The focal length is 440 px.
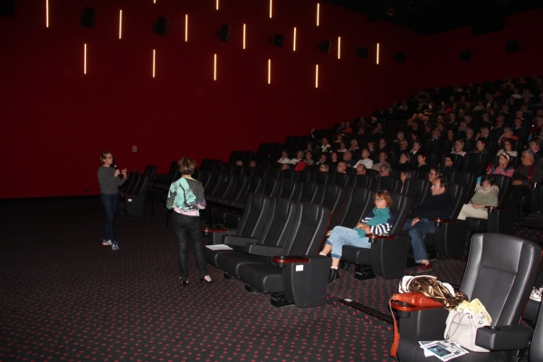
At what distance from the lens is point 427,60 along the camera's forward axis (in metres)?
15.6

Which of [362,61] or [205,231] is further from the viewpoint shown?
[362,61]

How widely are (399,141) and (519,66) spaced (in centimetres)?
696

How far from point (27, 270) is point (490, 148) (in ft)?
22.7

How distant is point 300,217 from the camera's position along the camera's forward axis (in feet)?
12.6

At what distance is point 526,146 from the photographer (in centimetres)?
745

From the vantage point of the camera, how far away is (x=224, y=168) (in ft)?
30.2

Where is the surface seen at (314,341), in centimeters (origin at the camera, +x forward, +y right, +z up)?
(286, 28, -104)

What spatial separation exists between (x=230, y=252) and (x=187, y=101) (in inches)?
299

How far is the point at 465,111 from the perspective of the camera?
1045 centimetres

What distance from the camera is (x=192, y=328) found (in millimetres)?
3051

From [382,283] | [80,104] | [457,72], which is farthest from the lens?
[457,72]

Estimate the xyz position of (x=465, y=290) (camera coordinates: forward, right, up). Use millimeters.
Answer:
(2518, 1102, -619)

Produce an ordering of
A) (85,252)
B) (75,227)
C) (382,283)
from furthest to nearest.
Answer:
(75,227)
(85,252)
(382,283)

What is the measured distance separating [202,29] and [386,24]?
6660 mm

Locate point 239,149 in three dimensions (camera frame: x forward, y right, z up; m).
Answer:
(12.01, -0.87, 0.85)

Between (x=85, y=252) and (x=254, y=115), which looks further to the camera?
(x=254, y=115)

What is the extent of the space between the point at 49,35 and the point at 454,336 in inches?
387

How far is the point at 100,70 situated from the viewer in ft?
32.6

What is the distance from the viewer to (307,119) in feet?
43.0

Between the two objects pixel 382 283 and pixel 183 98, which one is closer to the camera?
pixel 382 283

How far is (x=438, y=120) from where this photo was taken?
32.2ft

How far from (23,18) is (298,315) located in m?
8.89
